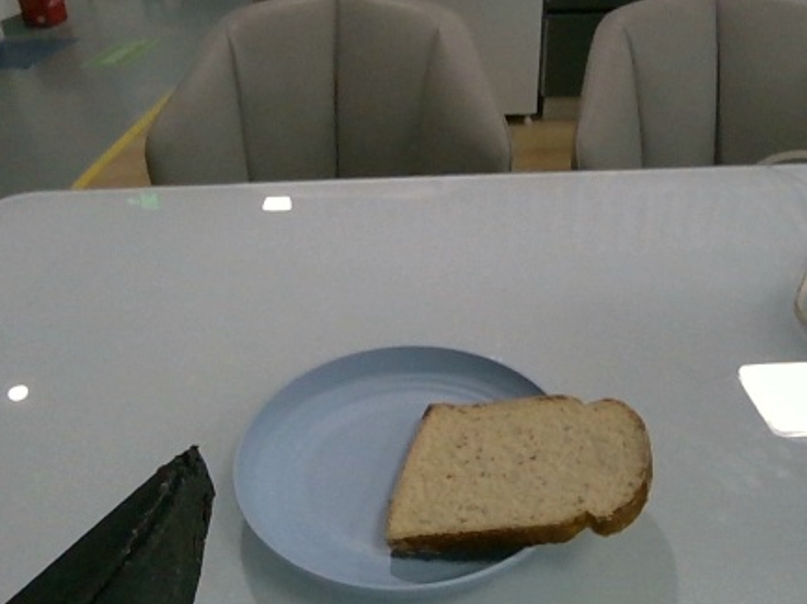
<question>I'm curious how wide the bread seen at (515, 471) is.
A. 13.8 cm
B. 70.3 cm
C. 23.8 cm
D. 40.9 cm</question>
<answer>A</answer>
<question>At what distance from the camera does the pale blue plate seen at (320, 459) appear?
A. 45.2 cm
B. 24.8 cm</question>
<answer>A</answer>
